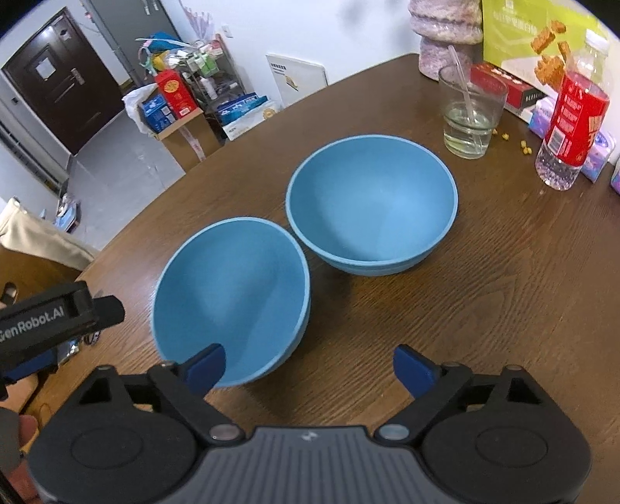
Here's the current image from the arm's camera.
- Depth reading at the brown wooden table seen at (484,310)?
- 23.6 cm.
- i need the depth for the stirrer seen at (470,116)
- 25.1 cm.
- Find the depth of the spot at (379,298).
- 26.7 cm.
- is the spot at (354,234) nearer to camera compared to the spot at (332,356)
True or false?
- False.
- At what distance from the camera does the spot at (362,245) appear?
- 29.2 cm.
